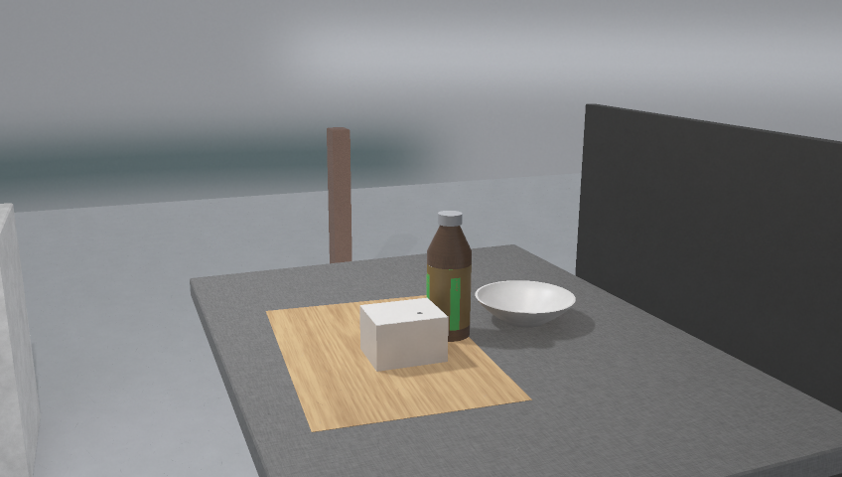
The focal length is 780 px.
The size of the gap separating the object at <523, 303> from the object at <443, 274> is 2.2cm.
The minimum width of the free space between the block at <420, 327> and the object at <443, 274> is 0.7cm.
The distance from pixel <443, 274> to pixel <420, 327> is 8.8cm.
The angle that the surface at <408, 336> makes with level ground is 90°.
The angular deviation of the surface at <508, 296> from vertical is 50°.
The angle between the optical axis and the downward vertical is 75°.
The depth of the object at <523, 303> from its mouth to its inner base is 3.1cm.
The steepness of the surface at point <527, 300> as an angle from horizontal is 38°.
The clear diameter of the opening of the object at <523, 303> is 12.7cm.
